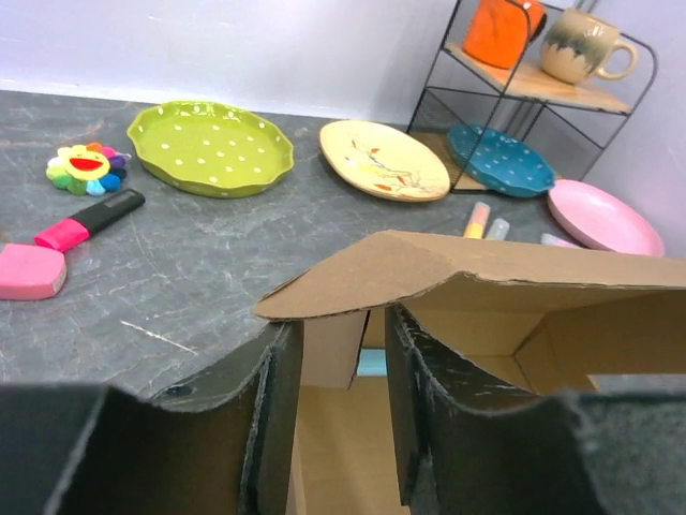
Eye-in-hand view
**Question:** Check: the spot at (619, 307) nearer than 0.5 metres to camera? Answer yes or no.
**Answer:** Yes.

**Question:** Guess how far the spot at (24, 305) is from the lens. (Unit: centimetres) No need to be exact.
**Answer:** 32 centimetres.

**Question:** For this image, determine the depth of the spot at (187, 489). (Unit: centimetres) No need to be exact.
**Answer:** 5 centimetres.

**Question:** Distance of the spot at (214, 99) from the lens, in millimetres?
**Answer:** 633 millimetres.

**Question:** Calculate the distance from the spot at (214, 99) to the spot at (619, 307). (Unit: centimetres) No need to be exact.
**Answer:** 59 centimetres.

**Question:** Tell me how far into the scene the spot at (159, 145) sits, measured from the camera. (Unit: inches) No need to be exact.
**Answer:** 19 inches.

